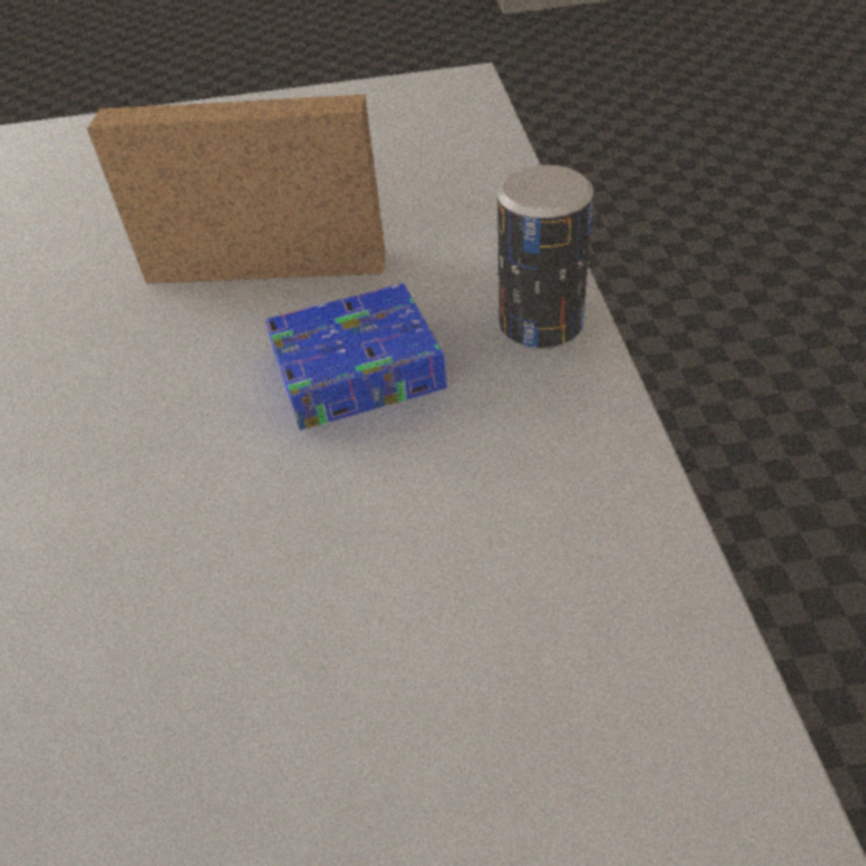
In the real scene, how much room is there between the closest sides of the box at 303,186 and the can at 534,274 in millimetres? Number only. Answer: 120
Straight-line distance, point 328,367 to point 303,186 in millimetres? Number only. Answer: 171
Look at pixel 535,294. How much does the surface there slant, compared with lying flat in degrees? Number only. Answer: 90
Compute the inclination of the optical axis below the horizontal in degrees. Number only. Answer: 46
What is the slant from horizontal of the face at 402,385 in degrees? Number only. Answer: 90
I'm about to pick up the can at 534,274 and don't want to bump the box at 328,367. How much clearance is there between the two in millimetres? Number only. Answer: 61
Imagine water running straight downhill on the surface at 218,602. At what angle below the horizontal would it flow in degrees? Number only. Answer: 0
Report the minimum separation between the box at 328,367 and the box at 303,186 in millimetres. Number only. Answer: 66
